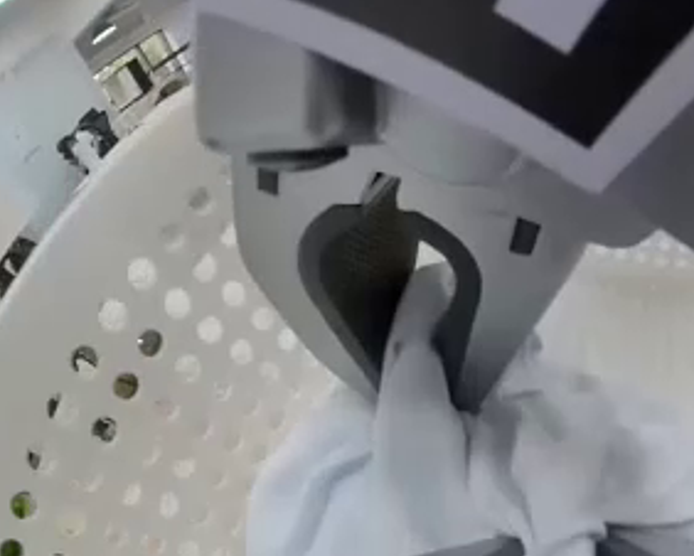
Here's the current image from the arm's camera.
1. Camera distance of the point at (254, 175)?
Approximately 117 mm
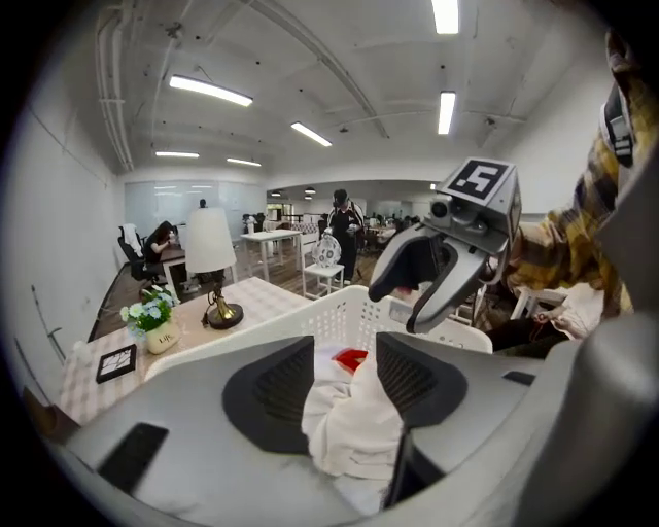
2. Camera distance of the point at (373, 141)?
Approximately 3695 mm
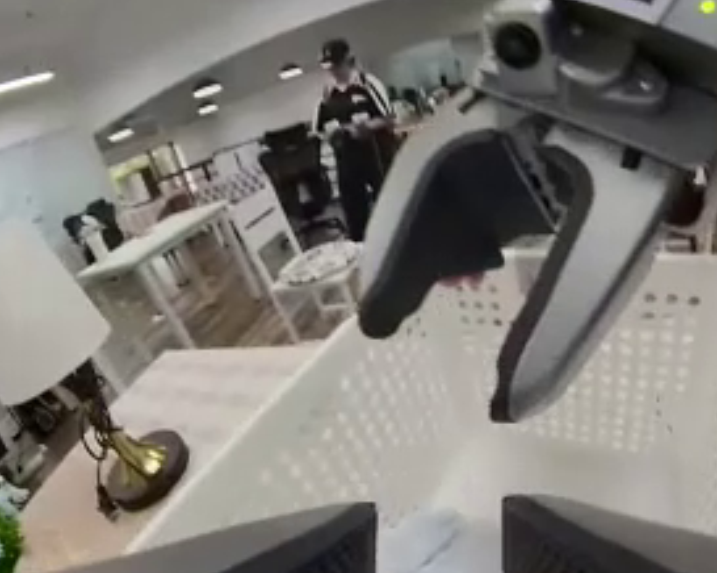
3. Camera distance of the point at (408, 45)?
Approximately 4253 mm
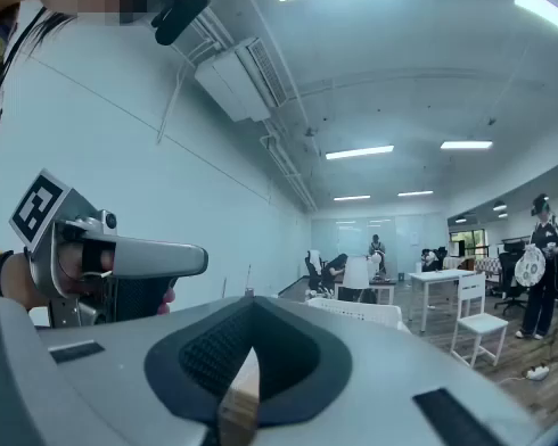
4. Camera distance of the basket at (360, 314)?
Approximately 637 mm
